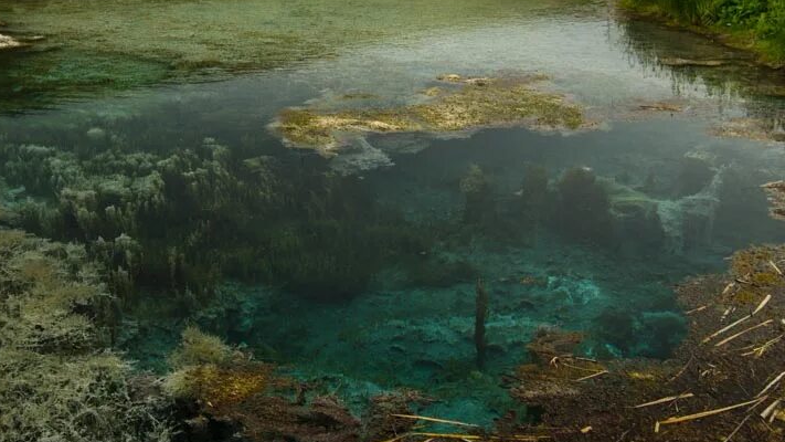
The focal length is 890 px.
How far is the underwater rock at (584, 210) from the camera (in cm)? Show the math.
Edge pixels: (584, 167), (584, 242)
Actual size ≈ 29.7 cm
Apparent size = 242 - 167 = 75 px
Depth = focal length * actual size / apparent size = 890 * 29.7 / 75 = 352.4 cm
